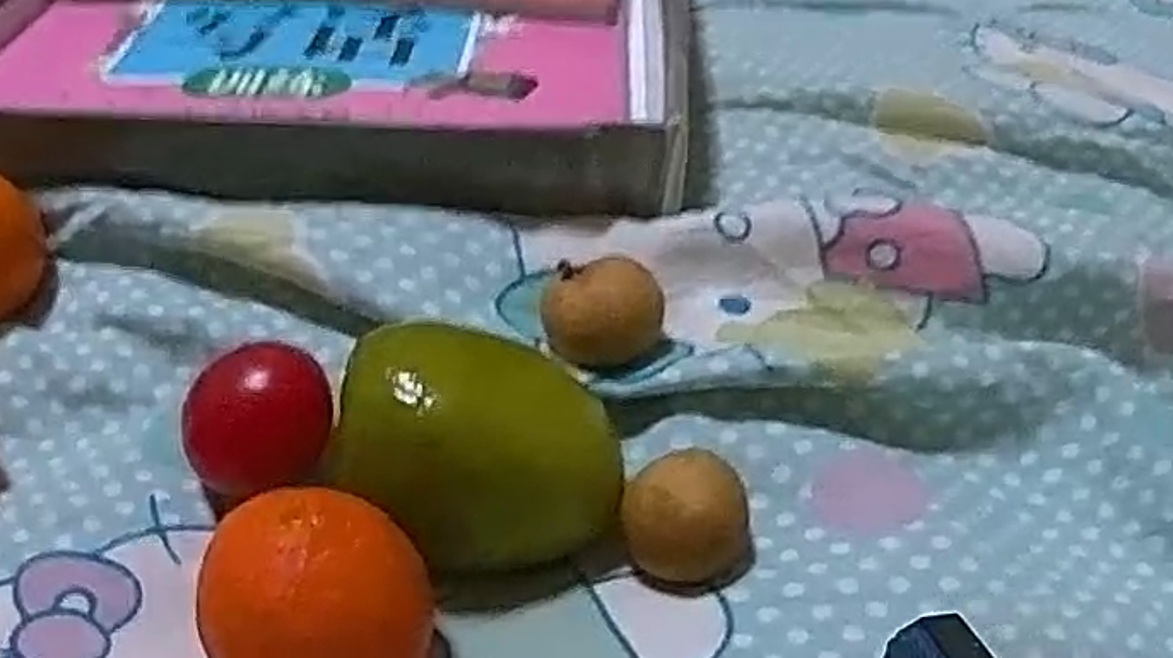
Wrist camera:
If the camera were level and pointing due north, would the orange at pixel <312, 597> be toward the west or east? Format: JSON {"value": "west"}
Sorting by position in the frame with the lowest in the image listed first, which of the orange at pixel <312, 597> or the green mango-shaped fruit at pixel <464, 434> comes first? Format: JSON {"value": "the orange"}
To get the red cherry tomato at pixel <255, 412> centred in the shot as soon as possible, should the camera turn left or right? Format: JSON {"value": "left"}
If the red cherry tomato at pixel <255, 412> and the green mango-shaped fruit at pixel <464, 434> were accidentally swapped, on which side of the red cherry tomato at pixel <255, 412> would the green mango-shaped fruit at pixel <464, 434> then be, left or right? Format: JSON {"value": "left"}
